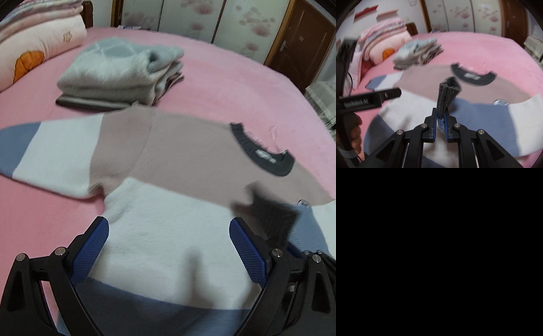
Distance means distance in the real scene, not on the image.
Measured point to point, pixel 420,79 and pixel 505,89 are twenty-nine centimetres apart.
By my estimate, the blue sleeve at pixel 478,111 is fifteen centimetres from the camera.
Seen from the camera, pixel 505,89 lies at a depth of eighteen centimetres.
